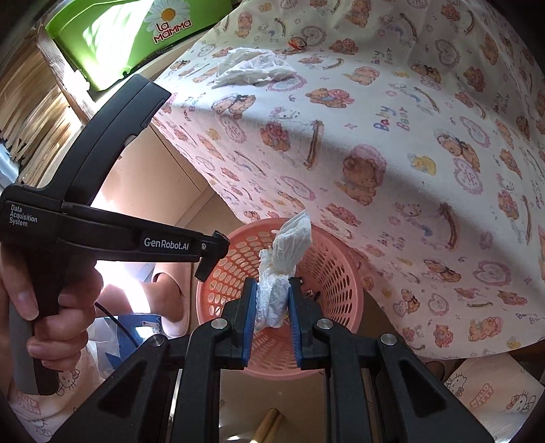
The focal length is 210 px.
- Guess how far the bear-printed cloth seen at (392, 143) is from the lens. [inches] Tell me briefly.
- The range from the camera to the bear-printed cloth seen at (392, 143) is 3.9 inches.
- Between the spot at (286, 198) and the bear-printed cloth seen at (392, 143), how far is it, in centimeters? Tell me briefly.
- distance from the bear-printed cloth seen at (392, 143) to the spot at (286, 198) is roughly 14.9 centimeters
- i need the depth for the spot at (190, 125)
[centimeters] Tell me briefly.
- The estimated depth of the spot at (190, 125) from the camera is 18.4 centimeters.
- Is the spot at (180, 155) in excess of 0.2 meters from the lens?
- Yes
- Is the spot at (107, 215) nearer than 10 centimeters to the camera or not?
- Yes
